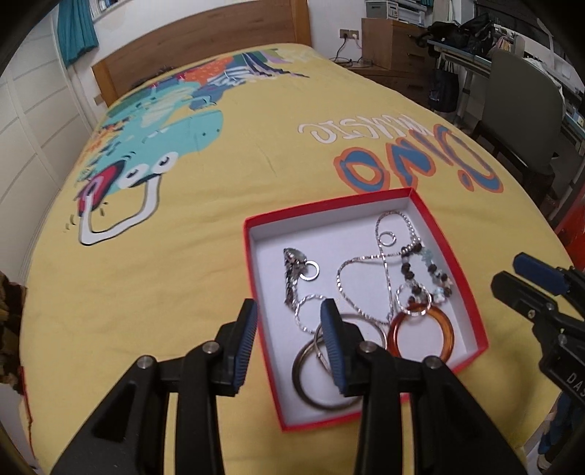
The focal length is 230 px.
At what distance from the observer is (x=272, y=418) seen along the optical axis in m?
0.16

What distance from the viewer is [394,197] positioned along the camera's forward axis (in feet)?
0.80

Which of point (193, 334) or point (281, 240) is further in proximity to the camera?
point (281, 240)

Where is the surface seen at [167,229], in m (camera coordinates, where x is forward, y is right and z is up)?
(0.287, -0.174, 0.025)

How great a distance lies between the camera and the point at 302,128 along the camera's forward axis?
1.324 feet

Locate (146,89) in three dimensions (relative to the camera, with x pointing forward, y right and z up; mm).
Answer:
(844, -814, 891)

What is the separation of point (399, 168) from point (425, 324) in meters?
0.23

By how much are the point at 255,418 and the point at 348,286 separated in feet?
0.52

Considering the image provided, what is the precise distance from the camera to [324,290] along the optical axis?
0.22 m

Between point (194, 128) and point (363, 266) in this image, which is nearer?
point (363, 266)

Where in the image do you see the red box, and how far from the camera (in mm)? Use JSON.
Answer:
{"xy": [461, 290], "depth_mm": 176}

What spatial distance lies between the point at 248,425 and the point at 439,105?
1849 millimetres

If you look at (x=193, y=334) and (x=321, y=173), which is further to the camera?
(x=321, y=173)

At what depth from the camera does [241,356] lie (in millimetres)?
80

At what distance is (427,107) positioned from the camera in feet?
4.38

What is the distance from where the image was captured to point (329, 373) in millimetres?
176

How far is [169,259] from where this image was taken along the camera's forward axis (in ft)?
0.85

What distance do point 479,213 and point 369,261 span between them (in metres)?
0.21
